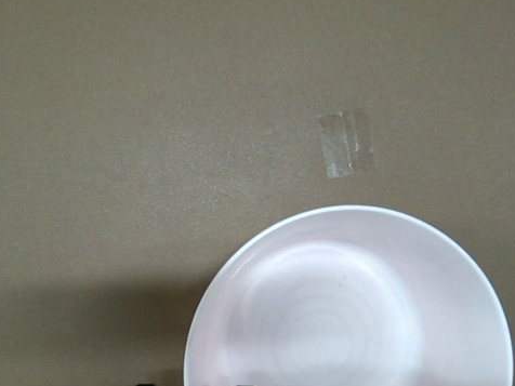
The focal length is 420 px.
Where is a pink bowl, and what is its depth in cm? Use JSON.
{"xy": [347, 345], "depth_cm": 19.3}
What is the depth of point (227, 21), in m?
0.188
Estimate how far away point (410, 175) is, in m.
0.195
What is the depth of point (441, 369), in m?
0.180
